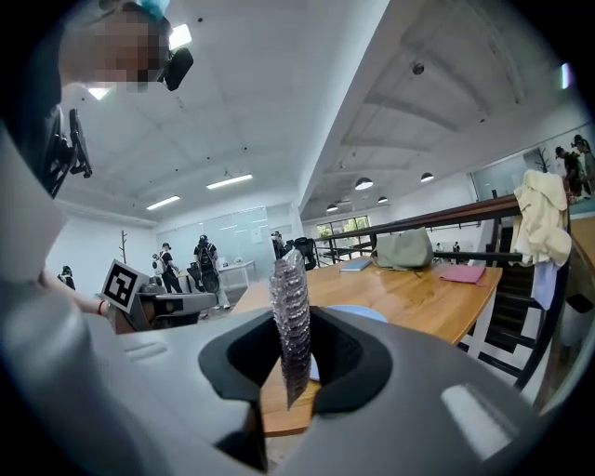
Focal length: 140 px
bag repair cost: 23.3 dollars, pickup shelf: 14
Query: Given the point at column 352, row 153 and the point at column 399, row 178, return the one farther from the camera.
Result: point at column 399, row 178
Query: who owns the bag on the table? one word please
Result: unknown
Query: Looking at this photo, what's the depth of the point at column 291, row 316 in m?
Result: 0.08
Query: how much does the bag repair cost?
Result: the bag repair costs 23.3 dollars.
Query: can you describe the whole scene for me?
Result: a gripper is holding a shiny, crinkly-looking silvery object near a wooden table in a bright room with white walls. there's a bag and a few other things on the table, and some cream cloth hangs over the railing beside it. several people are standing around in the background.
Query: Give me the range from the camera to the point at column 171, row 184. I need it in m.
Result: 3.44
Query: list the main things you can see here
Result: wooden table, bag, pink item, draped cloth, people, ceiling lights, gripper
